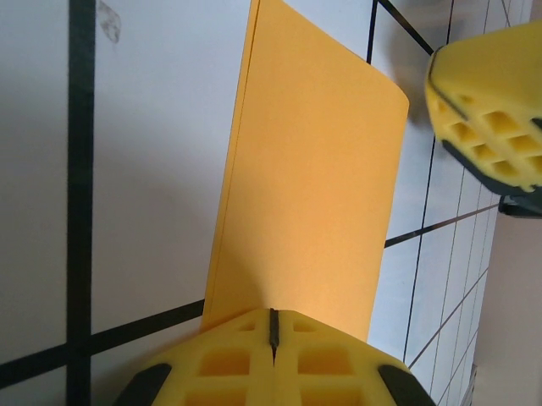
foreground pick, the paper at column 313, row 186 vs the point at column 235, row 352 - The point at column 235, row 352
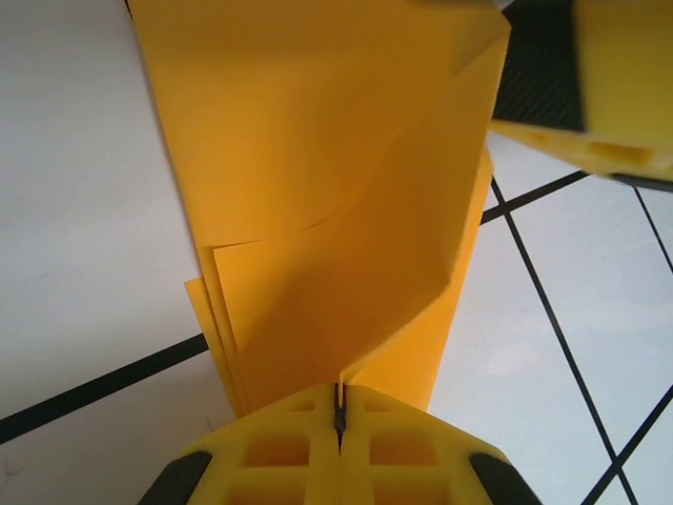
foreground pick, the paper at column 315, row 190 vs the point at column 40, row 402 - The point at column 40, row 402
